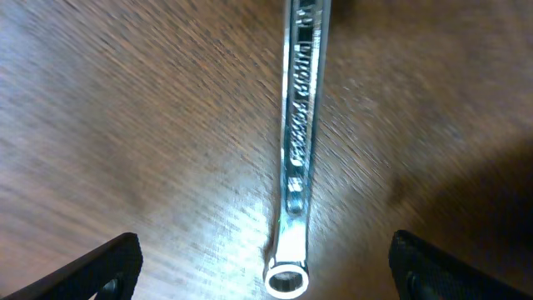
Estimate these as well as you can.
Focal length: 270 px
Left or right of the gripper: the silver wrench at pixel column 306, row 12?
right
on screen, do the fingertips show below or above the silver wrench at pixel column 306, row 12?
below
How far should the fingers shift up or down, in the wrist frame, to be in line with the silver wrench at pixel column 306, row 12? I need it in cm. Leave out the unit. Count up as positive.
7
